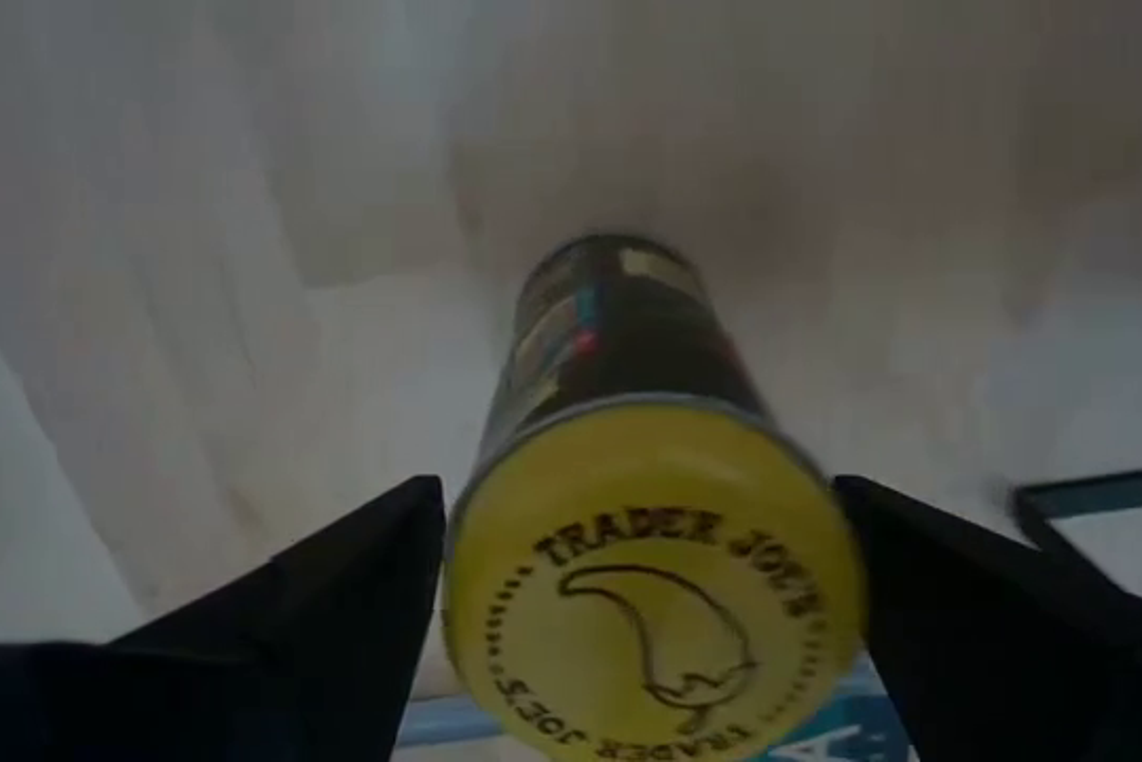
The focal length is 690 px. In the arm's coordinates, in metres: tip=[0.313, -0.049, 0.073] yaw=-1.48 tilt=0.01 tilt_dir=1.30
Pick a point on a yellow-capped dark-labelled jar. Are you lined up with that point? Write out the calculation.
Yellow-capped dark-labelled jar: at (639, 532)
Spot straight below the gripper: (637, 499)
Error right in the picture ~ -0.003 m
Error up in the picture ~ 0.015 m (as if seen from straight overhead; perspective puts the point's pixel below the landing spot)
Picture right, in the arm's axes = (cos(yaw), sin(yaw)) = (cos(-1.48), sin(-1.48)) = (0.091, -0.996)
Picture up, in the arm's axes = (-sin(yaw), cos(yaw)) = (0.996, 0.091)
Move = error right * picture right + error up * picture up = -0.003 * (0.091, -0.996) + 0.015 * (0.996, 0.091) = (0.015, 0.004) m
Goal = tip + move = (0.313, -0.049) + (0.015, 0.004) = (0.328, -0.045) m
Length of the move = sqrt(0.015**2 + 0.004**2) = 0.016 m
Lined up (within 0.02 m)? 0.016 < 0.02, so yes
